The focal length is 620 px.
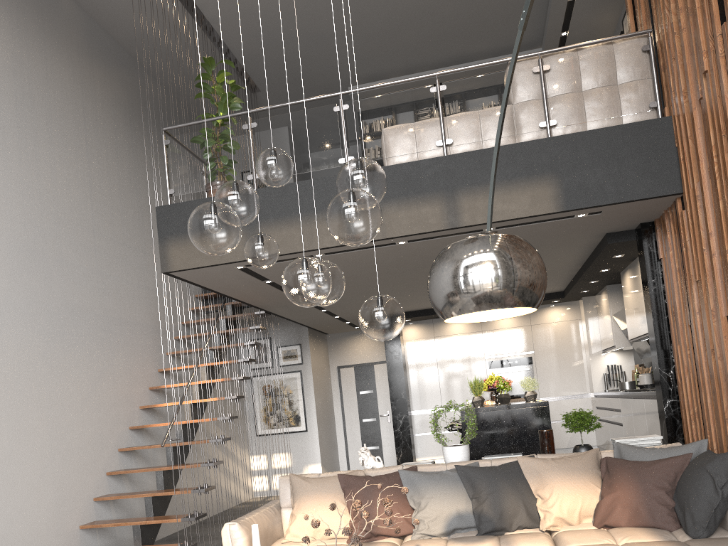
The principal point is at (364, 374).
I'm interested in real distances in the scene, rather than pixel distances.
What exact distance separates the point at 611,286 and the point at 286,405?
5.16 meters

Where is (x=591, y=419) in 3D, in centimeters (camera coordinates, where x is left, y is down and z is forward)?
(-168, 33, 461)

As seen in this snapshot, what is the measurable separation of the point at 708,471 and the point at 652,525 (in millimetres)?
443

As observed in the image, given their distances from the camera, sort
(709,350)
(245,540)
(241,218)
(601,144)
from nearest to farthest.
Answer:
(241,218) < (245,540) < (709,350) < (601,144)

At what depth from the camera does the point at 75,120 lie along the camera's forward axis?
6.50 metres

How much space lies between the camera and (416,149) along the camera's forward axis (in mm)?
5190

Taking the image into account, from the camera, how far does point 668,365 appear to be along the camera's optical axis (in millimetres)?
5416

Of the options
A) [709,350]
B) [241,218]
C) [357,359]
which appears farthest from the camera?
[357,359]

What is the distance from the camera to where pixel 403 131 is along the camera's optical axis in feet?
17.1

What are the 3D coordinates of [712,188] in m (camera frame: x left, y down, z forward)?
(-2.32, -1.24, 4.14)

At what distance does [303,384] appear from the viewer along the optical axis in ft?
32.9

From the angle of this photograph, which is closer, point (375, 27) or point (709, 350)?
point (709, 350)

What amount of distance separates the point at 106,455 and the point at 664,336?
18.0 ft

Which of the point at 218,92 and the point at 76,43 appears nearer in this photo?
the point at 218,92

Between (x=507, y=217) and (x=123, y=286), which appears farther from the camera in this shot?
(x=123, y=286)

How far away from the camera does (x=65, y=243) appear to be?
613 cm

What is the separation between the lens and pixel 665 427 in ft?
17.8

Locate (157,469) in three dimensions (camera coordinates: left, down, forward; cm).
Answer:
(207, 95, 624)

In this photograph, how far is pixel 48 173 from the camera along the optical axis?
599 centimetres

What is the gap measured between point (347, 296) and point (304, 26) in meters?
3.32

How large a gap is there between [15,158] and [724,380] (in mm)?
6087

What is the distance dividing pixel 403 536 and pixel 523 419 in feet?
8.68

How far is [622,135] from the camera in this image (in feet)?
15.8
